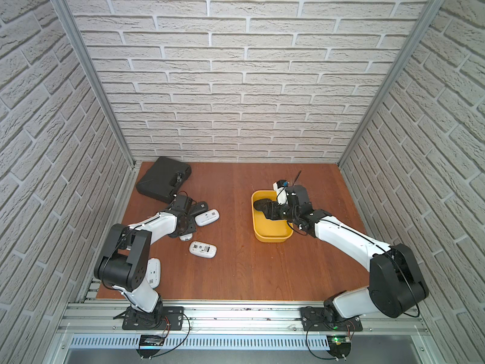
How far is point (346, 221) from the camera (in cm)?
100.9
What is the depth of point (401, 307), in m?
0.429
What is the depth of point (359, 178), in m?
1.103
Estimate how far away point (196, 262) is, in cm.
88.2
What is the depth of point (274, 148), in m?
1.196
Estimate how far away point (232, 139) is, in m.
1.152
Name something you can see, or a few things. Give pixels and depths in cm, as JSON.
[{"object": "black carrying case", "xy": [161, 181], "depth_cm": 107.0}, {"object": "aluminium base rail", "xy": [240, 325], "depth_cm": 76.5}]
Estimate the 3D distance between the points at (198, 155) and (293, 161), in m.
0.543
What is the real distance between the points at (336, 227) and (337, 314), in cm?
28.3
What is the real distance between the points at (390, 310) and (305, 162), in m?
0.918
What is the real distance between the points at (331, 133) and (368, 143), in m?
0.170
